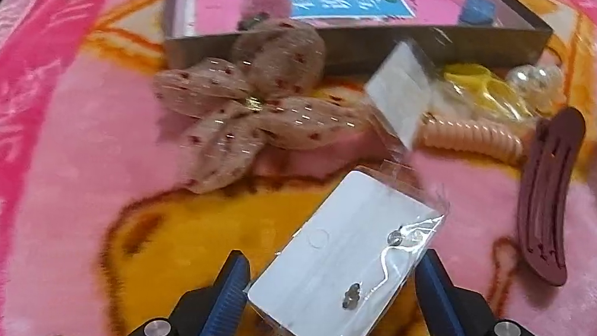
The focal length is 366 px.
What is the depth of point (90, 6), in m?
0.285
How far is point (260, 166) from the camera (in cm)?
17.8
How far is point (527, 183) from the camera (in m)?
0.177
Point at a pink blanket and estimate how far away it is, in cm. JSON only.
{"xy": [35, 173], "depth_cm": 16.1}
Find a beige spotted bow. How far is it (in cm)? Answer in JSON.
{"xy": [254, 102], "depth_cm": 18.3}
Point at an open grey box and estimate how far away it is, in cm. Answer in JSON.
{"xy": [450, 45], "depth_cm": 23.7}
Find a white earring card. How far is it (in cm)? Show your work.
Location: (346, 271)
Edge pixels: (294, 233), (392, 302)
Size in the image = sqrt((392 - 294)^2 + (302 - 233)^2) = 120 px
Real size: about 3.9 cm
Depth = focal length * real size / size in the image = 366 * 3.9 / 120 = 11.9 cm
